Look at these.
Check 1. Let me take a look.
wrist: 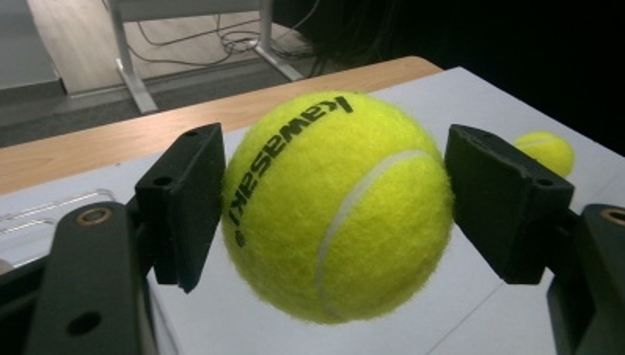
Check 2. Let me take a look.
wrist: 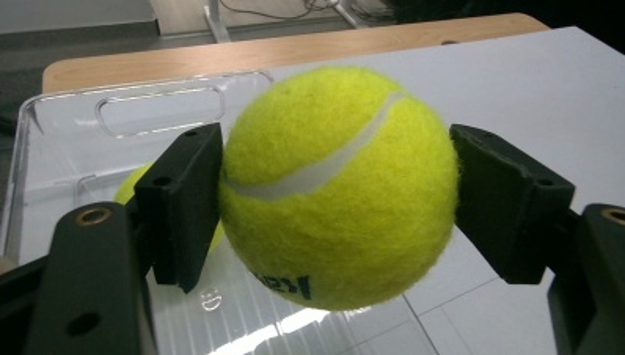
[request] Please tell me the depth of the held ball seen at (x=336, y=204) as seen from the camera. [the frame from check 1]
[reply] Roughly 66 mm from the viewpoint.
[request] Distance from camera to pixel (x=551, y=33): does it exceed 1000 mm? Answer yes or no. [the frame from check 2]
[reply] No.
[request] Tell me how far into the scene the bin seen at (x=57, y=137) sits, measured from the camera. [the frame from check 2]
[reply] About 232 mm from the camera.
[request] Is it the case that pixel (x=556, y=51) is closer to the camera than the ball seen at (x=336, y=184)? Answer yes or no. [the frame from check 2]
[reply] No.
